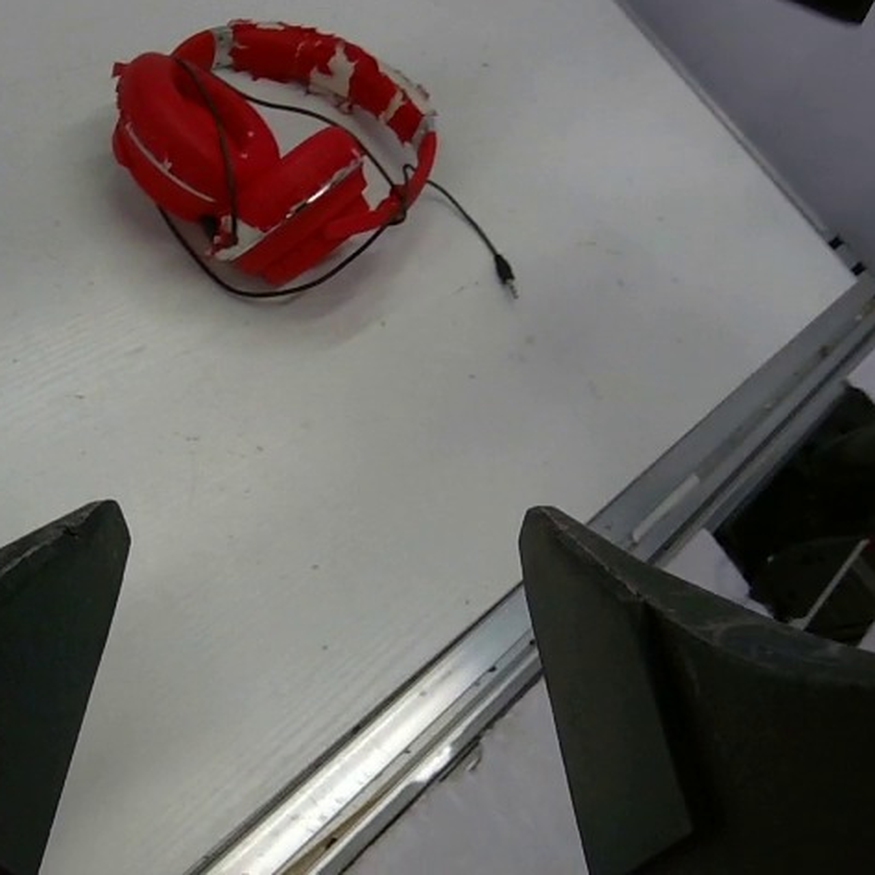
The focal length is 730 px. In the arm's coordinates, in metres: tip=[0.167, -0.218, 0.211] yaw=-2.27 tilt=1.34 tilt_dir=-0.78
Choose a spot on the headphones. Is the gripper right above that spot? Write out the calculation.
Headphones: at (194, 144)
Where the gripper would land: (181, 658)
Error right in the picture: about -0.028 m
Error up in the picture: about 0.215 m
Picture right, in the arm's axes = (cos(yaw), sin(yaw)) = (cos(-2.27), sin(-2.27)) = (-0.644, -0.765)
Picture up, in the arm's axes = (-sin(yaw), cos(yaw)) = (0.765, -0.644)
Move = error right * picture right + error up * picture up = -0.028 * (-0.644, -0.765) + 0.215 * (0.765, -0.644) = (0.183, -0.117) m
New position = tip + move = (0.167, -0.218) + (0.183, -0.117) = (0.350, -0.335) m
Distance to move = sqrt(0.183^2 + (-0.117)^2) = 0.217 m
Lined up (within 0.02 m)? 0.217 >= 0.02, so no
